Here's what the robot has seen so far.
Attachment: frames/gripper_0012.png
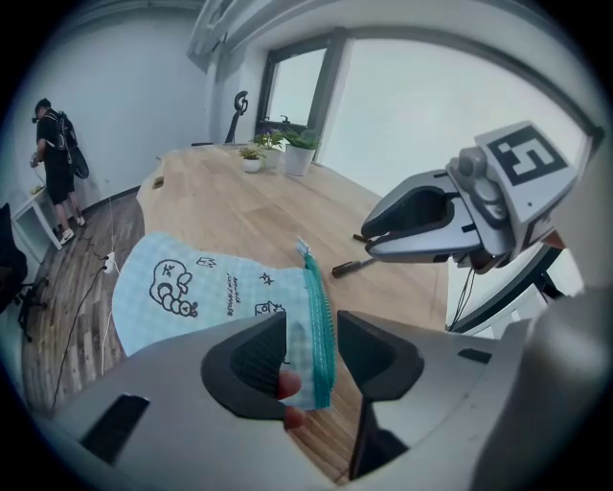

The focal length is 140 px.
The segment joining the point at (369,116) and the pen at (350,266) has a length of 1.055 metres.
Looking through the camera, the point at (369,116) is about 0.720 metres away.
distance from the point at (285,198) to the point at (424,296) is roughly 0.344 metres
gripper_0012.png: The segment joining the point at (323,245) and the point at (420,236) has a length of 0.147 metres.
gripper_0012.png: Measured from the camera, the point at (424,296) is 0.194 metres away.
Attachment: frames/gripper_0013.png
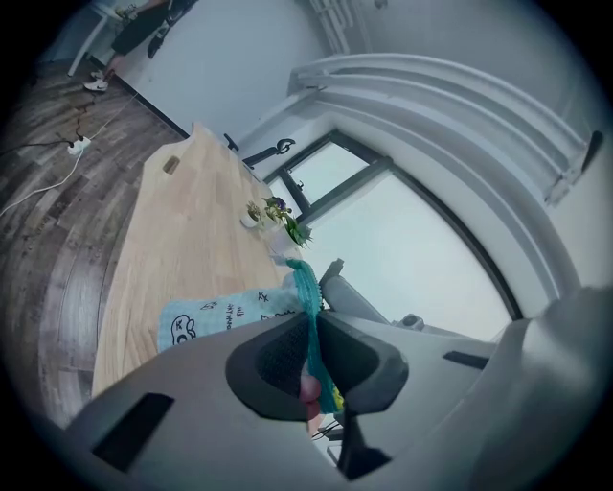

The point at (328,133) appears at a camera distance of 1.576 metres.
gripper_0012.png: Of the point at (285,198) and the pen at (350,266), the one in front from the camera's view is the pen at (350,266).
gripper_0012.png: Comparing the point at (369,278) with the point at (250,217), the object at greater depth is the point at (250,217).
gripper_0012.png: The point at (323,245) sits 0.233 metres from the camera.
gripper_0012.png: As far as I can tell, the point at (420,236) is 0.107 metres from the camera.
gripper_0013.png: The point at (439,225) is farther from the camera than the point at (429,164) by 0.113 metres.
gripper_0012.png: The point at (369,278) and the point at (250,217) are 0.225 metres apart.
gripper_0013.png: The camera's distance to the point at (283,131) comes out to 1.575 metres.
